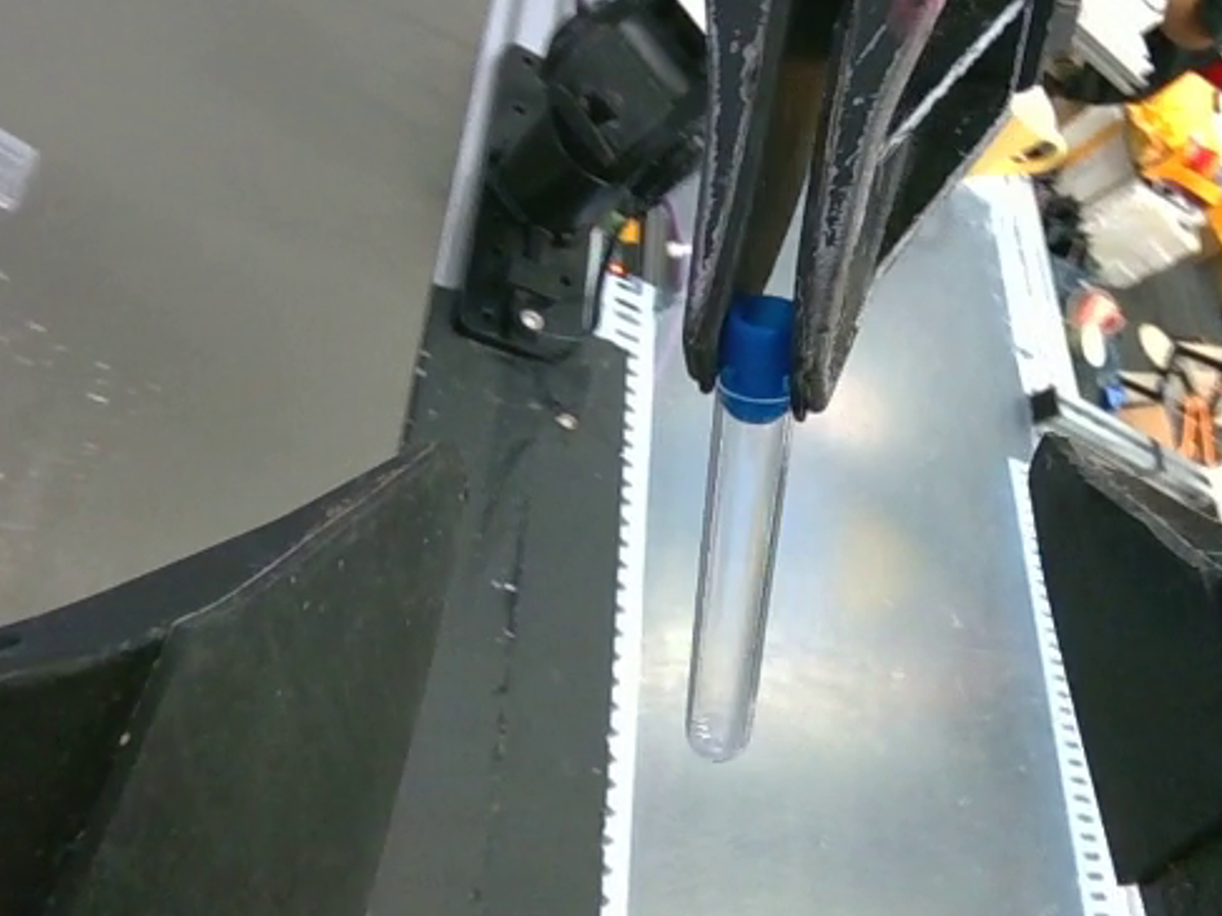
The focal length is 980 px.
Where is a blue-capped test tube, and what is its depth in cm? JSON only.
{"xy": [733, 585], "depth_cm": 15.4}
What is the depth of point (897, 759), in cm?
54.4
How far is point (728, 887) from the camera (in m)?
0.440
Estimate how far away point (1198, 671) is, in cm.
9.3
